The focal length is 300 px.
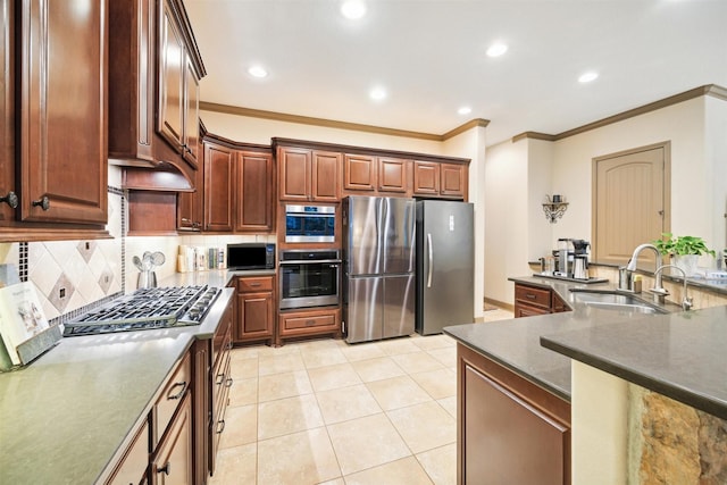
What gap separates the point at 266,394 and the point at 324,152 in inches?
103

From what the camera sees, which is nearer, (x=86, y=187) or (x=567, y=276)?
(x=86, y=187)

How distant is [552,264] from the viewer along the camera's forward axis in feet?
10.7

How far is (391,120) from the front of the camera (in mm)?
4203

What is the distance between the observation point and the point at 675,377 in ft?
1.70

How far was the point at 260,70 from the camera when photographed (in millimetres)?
2941

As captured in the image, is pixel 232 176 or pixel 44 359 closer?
pixel 44 359

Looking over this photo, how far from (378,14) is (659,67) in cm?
284

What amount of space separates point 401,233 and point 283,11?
7.96 ft

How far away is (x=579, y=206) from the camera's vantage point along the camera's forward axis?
446cm

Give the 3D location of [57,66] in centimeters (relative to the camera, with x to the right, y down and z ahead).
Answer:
(-84, -49, 81)

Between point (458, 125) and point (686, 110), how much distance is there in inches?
97.7

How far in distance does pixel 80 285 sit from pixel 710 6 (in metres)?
4.42

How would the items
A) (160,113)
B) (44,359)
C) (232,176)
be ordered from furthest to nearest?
(232,176) → (160,113) → (44,359)

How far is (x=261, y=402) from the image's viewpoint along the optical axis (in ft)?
7.54

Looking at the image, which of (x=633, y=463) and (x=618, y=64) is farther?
(x=618, y=64)

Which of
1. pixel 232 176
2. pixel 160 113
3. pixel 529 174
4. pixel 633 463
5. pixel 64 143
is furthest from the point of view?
pixel 529 174

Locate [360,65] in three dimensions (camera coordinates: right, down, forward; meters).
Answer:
(-0.03, -1.70, 2.84)

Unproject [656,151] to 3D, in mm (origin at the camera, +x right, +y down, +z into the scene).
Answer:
(3568, -1108, 3604)

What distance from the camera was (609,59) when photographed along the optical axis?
2744mm

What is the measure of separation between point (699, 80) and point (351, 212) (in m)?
3.88

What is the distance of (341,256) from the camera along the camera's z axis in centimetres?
361

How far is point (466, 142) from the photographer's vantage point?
435 cm
